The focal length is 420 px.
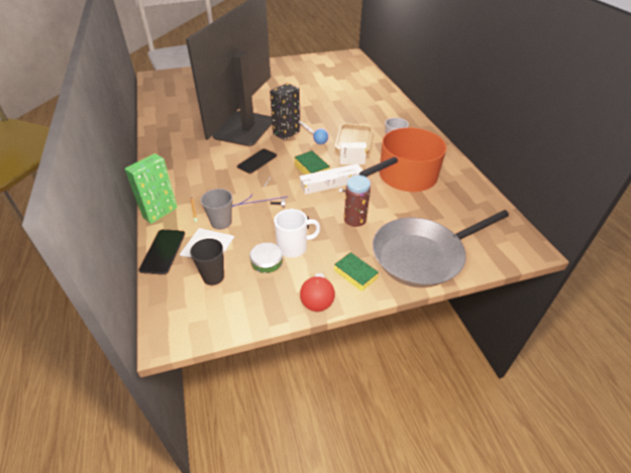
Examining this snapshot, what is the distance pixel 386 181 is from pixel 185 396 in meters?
1.022

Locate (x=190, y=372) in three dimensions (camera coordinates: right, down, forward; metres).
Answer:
(-0.460, 0.502, 1.566)

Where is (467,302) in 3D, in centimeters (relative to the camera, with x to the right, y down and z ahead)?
(59.7, 25.7, 165.9)

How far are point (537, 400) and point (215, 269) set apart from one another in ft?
4.063

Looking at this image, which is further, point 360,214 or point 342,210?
point 342,210

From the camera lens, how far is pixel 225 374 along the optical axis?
5.123ft

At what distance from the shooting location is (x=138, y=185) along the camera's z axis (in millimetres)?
1129

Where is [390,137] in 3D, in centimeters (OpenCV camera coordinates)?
(24.6, -32.6, 139.5)

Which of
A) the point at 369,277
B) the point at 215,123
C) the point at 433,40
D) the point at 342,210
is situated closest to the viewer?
the point at 369,277

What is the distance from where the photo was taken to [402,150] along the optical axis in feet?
4.776

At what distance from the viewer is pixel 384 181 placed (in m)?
1.373

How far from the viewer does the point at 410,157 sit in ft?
4.822

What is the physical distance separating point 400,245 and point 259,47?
0.929m

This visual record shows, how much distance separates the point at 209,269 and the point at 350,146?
657 millimetres

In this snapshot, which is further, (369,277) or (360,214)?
(360,214)

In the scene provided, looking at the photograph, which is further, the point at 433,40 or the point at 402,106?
the point at 402,106

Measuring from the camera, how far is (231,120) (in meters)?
1.632

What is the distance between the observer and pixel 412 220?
1.183 m

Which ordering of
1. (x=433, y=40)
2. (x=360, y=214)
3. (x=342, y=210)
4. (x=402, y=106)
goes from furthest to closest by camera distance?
(x=402, y=106) → (x=433, y=40) → (x=342, y=210) → (x=360, y=214)

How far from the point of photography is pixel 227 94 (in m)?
1.419

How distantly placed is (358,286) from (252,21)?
39.88 inches

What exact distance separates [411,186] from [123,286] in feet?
2.824

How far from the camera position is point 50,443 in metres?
1.386
